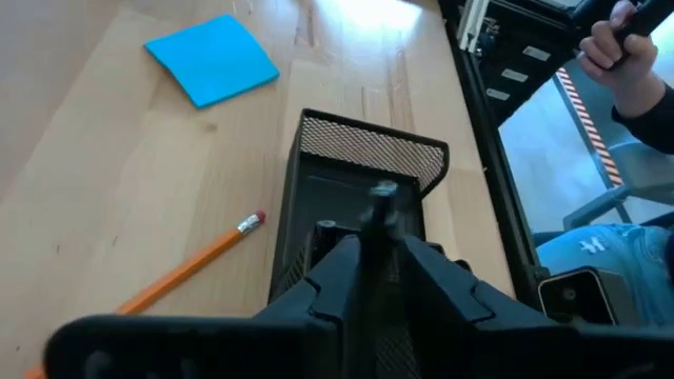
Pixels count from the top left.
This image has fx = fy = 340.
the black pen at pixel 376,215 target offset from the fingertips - 0.001 m to the right, 0.014 m up, 0.003 m back
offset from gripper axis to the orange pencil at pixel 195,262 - 0.092 m to the left, 0.047 m down
